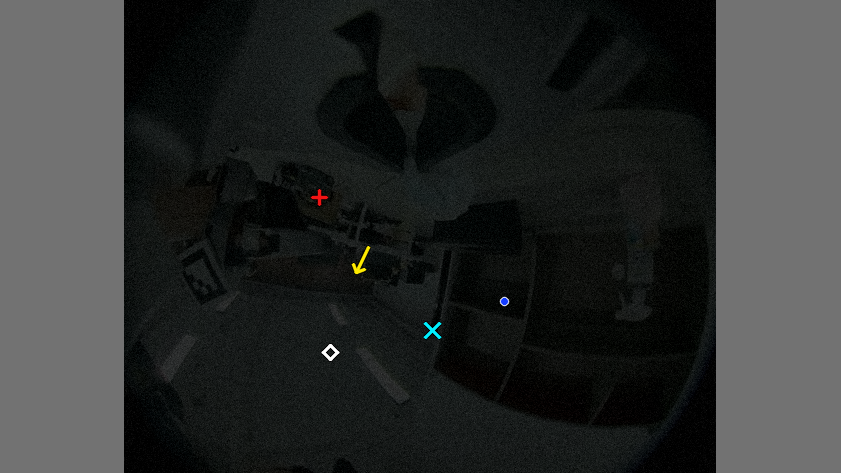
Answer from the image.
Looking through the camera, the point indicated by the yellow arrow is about 15.8 ft away.
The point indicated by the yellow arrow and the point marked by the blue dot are 17.0 ft apart.
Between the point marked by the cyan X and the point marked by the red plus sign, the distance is 12.4 ft.
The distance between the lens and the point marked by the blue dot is 1.4 ft.
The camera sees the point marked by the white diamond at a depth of 6.3 ft.
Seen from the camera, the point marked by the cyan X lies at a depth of 10.7 ft.
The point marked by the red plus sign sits 4.9 ft from the camera.
